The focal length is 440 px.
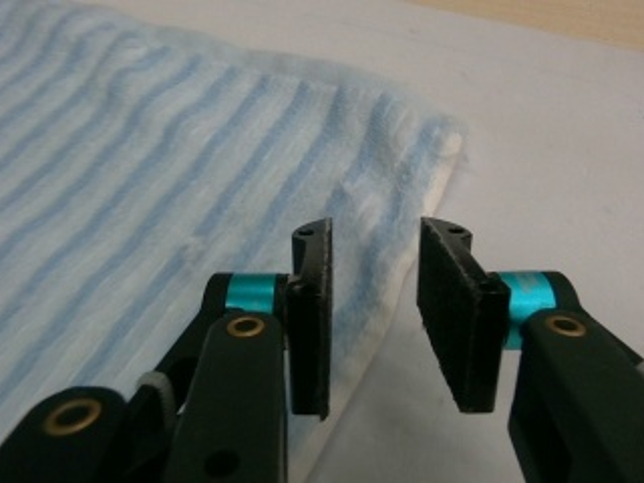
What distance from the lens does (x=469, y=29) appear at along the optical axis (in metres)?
0.187

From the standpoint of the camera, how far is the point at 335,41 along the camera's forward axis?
0.628 feet

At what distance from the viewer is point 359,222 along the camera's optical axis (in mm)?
141

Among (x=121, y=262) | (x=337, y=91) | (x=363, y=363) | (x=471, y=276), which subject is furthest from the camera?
(x=337, y=91)

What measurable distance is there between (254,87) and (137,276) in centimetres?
9.1

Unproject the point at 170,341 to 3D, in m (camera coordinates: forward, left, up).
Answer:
(0.126, 0.044, -0.029)

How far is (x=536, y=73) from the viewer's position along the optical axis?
0.169 meters

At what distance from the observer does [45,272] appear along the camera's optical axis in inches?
5.64

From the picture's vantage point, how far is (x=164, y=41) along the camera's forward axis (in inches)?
8.04

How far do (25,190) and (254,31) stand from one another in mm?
117

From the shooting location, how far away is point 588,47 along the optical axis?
17.4 cm

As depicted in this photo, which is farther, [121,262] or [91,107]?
[91,107]

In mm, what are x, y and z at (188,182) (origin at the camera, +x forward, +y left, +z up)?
(157, 48, 21)

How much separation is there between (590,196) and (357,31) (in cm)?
12.0

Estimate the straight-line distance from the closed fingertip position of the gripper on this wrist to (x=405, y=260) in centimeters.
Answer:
2.5

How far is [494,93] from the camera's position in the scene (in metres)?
0.165

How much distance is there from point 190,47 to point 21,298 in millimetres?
128

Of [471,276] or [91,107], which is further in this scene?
[91,107]

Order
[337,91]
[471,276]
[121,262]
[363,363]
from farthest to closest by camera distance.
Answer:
[337,91] > [121,262] > [363,363] > [471,276]

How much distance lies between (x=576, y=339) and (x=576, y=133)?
11.6cm

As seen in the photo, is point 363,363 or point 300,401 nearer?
point 300,401

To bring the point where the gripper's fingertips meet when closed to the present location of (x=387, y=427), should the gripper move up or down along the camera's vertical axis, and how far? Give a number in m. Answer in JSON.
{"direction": "down", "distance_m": 0.040}

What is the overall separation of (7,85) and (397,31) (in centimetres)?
17.6

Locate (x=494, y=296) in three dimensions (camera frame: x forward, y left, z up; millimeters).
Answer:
(69, -27, -9)

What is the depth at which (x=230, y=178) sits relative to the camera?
156 mm

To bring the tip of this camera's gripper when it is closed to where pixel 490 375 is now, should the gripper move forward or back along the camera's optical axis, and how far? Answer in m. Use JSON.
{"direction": "back", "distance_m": 0.040}

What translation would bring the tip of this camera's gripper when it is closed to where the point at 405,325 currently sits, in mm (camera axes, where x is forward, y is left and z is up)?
(10, -12, -17)
